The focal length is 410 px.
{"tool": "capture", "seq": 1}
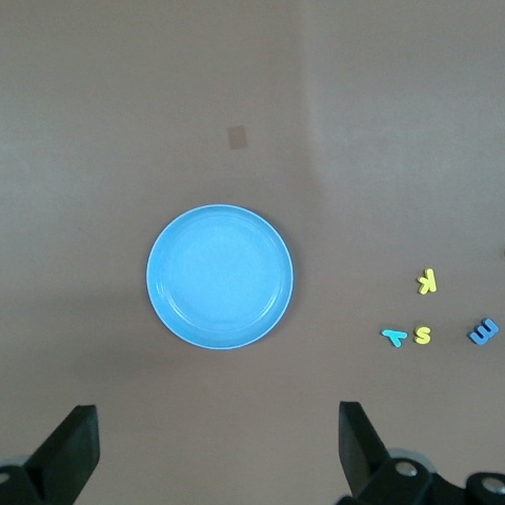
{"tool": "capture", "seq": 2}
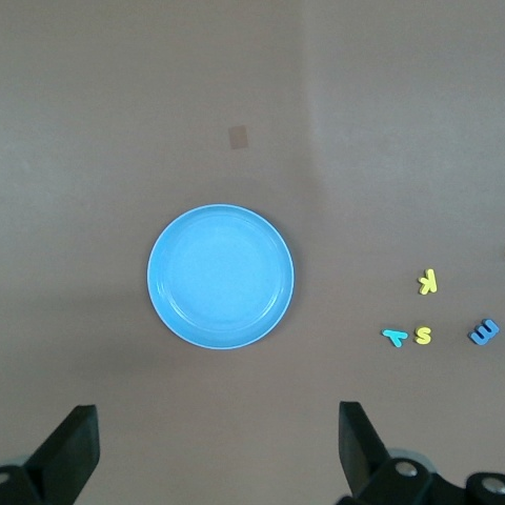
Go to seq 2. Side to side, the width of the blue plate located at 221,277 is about 20 cm.
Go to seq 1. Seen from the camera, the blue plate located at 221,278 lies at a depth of 57 cm.
